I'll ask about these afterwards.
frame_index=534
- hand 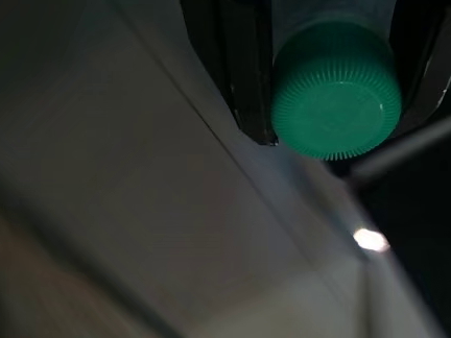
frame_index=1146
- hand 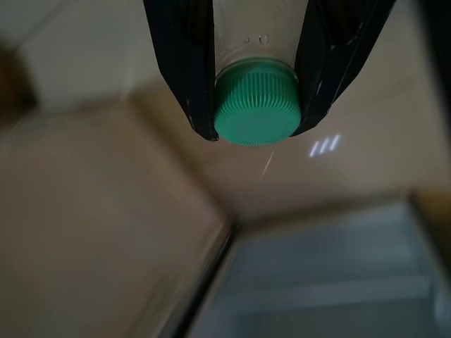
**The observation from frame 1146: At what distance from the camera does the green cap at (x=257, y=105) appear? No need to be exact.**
roughly 8 cm

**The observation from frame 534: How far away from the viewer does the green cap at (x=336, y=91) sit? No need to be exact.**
roughly 7 cm

